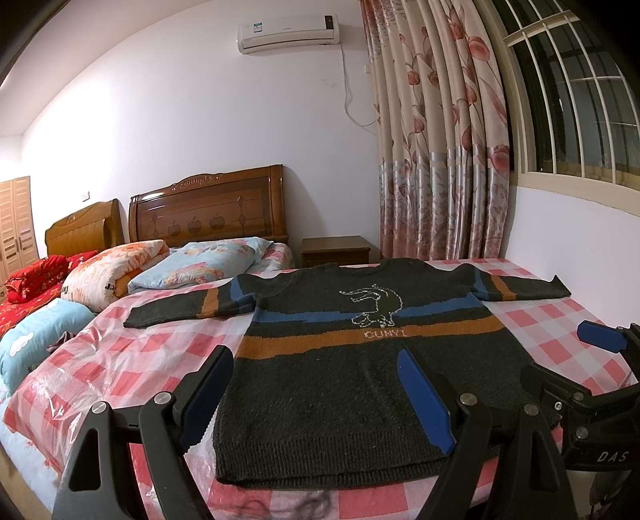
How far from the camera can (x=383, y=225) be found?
162.6 cm

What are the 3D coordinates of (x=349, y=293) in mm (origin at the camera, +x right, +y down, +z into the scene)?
(62, 26, 466)

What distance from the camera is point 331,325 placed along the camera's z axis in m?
0.371

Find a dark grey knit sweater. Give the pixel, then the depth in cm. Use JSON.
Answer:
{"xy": [340, 384], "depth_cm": 25.8}

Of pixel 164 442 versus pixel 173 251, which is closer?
pixel 164 442

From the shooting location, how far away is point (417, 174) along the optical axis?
3.527 ft

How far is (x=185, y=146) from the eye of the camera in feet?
5.292

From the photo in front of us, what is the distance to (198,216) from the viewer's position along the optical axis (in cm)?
172.4

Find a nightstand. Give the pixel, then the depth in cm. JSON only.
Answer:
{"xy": [336, 250], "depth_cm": 158.6}

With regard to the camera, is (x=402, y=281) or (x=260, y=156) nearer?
(x=402, y=281)

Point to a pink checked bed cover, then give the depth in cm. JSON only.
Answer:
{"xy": [132, 360], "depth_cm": 30.4}

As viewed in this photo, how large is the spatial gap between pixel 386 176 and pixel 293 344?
144.9 cm

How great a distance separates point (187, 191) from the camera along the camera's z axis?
5.512 feet

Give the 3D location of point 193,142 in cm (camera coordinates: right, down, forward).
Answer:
(-101.0, -112.9, 160.8)

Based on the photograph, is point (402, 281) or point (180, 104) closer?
point (402, 281)

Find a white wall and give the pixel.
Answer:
[580, 240]

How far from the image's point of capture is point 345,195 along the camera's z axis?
1.768 m

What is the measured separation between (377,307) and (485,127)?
2.096 feet

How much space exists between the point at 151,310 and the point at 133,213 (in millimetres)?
1885

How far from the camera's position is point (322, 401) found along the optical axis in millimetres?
236

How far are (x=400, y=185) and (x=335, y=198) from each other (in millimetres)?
587
